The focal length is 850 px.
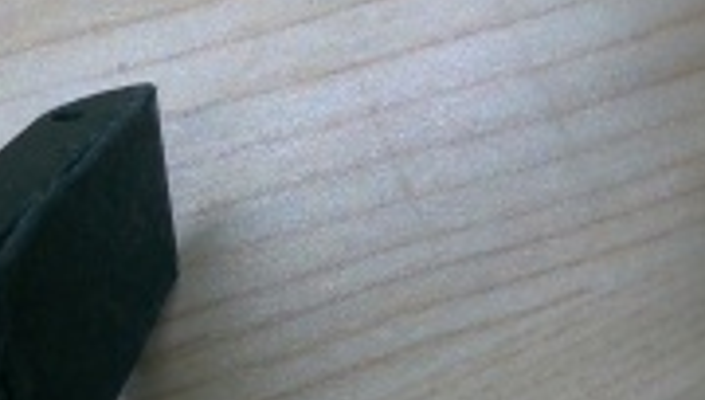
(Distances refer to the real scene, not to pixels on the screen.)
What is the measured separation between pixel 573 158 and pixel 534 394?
30 mm

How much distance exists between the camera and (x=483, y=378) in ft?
0.31

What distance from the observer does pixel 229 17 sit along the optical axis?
11.7 cm

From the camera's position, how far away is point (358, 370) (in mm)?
97

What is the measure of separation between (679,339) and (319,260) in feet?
0.14

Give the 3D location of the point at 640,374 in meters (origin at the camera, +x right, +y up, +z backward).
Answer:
(0.033, -0.020, -0.094)

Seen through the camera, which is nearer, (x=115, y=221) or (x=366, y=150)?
(x=115, y=221)

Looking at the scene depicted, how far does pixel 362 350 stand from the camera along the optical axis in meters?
0.10

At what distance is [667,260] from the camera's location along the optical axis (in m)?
0.10

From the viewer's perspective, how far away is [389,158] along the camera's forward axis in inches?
4.20

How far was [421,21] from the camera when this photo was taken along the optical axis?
114mm

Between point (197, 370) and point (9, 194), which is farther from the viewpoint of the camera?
point (197, 370)

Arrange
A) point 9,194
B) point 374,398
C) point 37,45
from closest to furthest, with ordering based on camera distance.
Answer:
1. point 9,194
2. point 374,398
3. point 37,45

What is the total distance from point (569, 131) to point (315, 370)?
0.04m

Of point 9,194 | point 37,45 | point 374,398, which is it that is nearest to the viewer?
point 9,194

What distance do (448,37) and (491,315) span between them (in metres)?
0.04

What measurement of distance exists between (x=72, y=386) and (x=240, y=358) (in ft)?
0.08

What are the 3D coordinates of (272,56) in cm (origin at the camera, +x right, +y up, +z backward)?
(-1.0, 1.9, -11.4)

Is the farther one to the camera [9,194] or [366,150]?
[366,150]

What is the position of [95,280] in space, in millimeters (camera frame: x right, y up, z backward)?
(-23, -7, -80)

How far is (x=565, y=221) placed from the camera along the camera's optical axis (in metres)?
0.10

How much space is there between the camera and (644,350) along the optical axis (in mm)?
95
